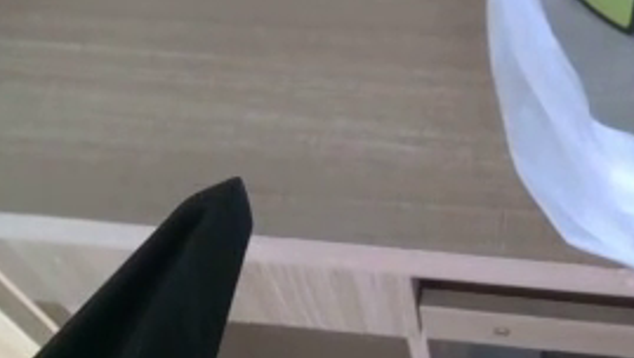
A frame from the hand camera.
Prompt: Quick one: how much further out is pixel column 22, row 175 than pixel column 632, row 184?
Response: 0.170 m

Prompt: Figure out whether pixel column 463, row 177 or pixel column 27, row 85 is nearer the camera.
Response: pixel column 463, row 177

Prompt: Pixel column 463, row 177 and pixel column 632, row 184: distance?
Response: 0.131 m

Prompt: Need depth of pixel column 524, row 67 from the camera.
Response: 0.372 m

